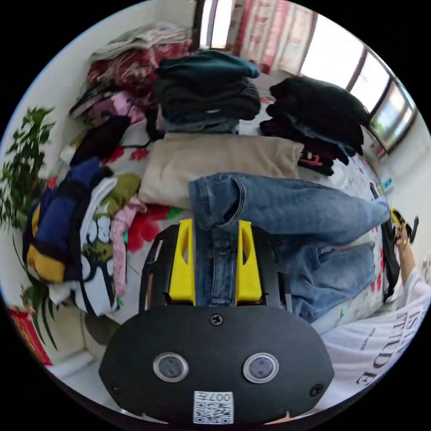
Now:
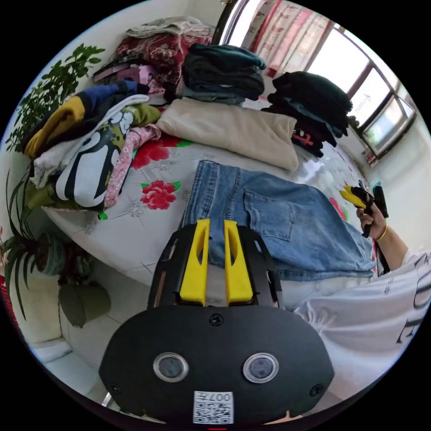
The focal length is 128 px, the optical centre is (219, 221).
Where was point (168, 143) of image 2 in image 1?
[157, 215]
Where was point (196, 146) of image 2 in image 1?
[186, 215]
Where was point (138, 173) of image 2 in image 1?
[136, 258]
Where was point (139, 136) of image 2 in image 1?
[124, 223]
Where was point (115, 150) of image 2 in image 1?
[108, 262]
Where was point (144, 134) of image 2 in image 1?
[129, 217]
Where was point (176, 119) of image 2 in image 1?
[159, 184]
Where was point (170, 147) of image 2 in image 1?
[160, 221]
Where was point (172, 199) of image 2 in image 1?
hidden
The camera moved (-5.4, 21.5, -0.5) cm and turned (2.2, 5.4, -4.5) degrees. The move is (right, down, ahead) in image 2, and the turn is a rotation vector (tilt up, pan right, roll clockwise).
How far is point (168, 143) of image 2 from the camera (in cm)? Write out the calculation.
Same point in image 1: (157, 215)
Lens distortion: too large to triangulate
Depth ≈ 32.8 cm
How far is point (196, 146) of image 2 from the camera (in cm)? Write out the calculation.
Same point in image 1: (186, 215)
Lens distortion: too large to triangulate
Depth ≈ 34.9 cm
